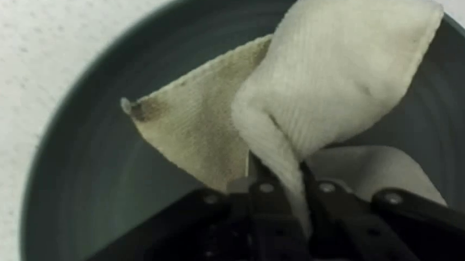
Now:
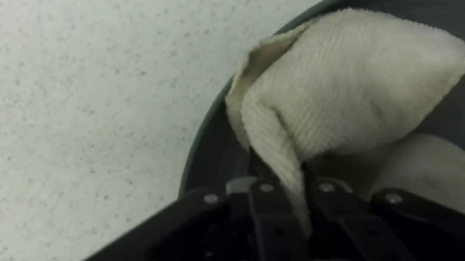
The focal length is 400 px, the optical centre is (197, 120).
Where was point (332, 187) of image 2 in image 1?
on the gripper
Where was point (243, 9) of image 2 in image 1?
[103, 9]
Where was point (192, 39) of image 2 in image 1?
[45, 37]
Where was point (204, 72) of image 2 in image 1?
[59, 73]
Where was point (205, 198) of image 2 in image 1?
on the gripper
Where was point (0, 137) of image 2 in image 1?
out of view
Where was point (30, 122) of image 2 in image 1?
out of view
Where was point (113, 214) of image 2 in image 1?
out of view
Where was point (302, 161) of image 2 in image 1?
on the gripper
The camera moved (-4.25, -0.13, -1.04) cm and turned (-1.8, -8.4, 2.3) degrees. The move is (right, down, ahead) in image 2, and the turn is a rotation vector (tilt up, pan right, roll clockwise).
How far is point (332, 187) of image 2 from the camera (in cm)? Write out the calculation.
Match in image 1: it moves with the camera, so can't triangulate
Estimated depth ≈ 12.8 cm
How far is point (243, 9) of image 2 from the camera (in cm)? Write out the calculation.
Match in image 1: (103, 9)
Lens distortion: small
Corrected for the turn = (103, 9) rotated by (1.8, 8.4, -2.3) degrees = (158, 1)
Disparity in x = 158 − 243 = -85 px
Pixels from centre = 158 − 197 = -39 px
Depth = (focal length × move right − pixels from centre × move ahead) / disparity = (400 × (-4.25) − (-39) × (-1.04)) / (-85) = (-1700 − 40.56) / (-85) = -1740.56 / (-85) = 20.5 cm
